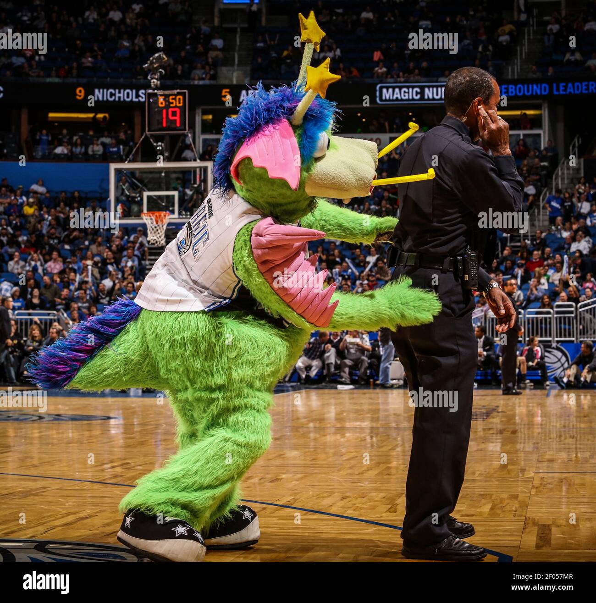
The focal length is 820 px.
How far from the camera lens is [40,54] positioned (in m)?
20.8

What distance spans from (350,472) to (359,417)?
3.34 meters

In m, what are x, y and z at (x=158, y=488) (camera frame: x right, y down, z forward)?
(-0.47, 0.63, 2.75)

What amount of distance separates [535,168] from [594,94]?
2.29m

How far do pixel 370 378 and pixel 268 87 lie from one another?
7542mm

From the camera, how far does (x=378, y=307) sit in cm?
275

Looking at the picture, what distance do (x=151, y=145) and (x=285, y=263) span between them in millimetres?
17761

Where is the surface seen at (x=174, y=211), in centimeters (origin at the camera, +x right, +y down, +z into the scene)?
(-219, -160, 1459)

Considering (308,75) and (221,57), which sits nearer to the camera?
(308,75)

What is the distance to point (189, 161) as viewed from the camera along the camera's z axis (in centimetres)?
1628

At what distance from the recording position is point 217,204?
9.66 feet

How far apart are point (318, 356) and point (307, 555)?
33.7 ft

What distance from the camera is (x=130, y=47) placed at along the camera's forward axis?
21.1 meters

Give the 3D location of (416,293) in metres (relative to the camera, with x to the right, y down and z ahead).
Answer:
(0.40, -0.03, 2.77)

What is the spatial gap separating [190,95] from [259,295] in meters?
17.9

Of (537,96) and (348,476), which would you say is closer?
(348,476)

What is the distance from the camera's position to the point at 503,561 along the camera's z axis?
8.69 ft

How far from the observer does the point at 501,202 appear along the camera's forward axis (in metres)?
2.74

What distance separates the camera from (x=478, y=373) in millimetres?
13039

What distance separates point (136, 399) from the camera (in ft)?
36.3

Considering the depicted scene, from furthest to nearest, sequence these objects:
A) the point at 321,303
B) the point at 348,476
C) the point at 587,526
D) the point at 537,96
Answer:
the point at 537,96 → the point at 348,476 → the point at 587,526 → the point at 321,303

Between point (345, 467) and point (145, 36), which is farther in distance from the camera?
point (145, 36)

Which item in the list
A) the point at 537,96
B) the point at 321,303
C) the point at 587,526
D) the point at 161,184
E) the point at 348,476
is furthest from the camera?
the point at 537,96
